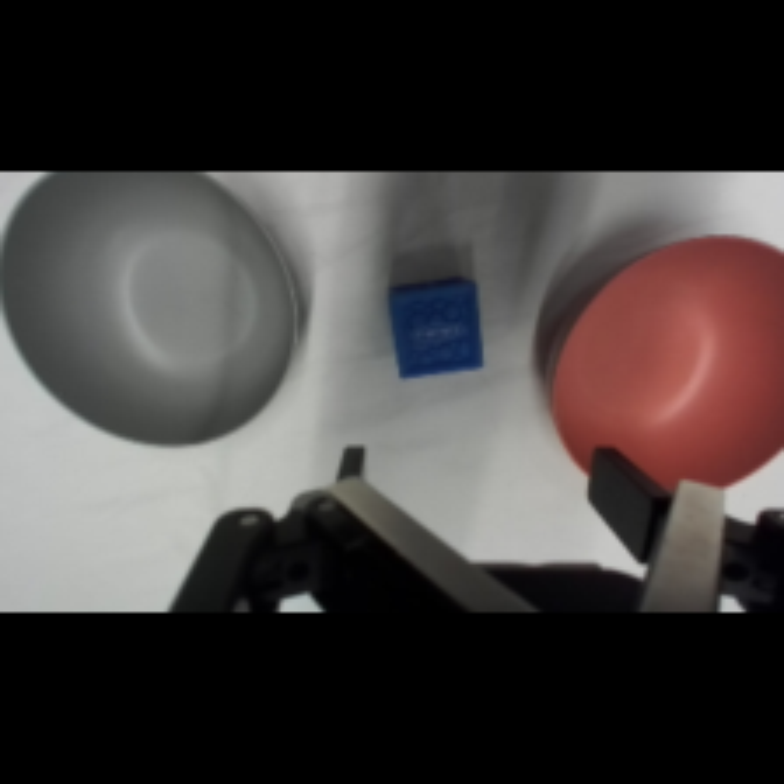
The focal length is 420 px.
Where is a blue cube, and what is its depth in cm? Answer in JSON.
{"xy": [435, 327], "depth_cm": 27.2}
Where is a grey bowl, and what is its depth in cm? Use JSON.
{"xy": [152, 306], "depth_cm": 31.0}
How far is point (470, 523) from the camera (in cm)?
37.5
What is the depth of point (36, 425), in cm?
34.1
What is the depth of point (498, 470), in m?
0.358
